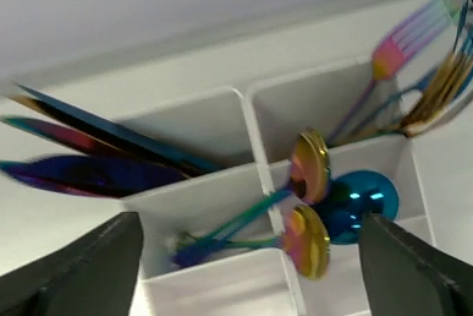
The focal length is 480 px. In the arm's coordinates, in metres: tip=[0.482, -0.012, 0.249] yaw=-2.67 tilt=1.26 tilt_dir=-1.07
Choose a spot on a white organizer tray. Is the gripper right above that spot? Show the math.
White organizer tray: pixel (242, 295)
Spot straight below the gripper: (281, 308)
Error right in the image ≈ -0.031 m
Error up in the image ≈ 0.009 m
Image right, in the arm's axes = (cos(yaw), sin(yaw)) = (cos(-2.67), sin(-2.67)) = (-0.891, -0.454)
Image up, in the arm's axes = (-sin(yaw), cos(yaw)) = (0.454, -0.891)
Move = error right × image right + error up × image up = -0.031 × (-0.891, -0.454) + 0.009 × (0.454, -0.891) = (0.032, 0.006) m
New position = tip + move = (0.482, -0.012) + (0.032, 0.006) = (0.514, -0.006) m
Distance to move = √(0.032² + 0.006²) = 0.033 m
Lined up (within 0.02 m)? 0.033 ≥ 0.02, so no
